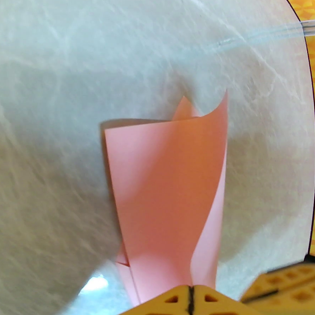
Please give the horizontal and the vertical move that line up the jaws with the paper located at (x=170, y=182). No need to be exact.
0 mm to the right, 22 mm up

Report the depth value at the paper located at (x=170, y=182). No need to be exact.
125 mm

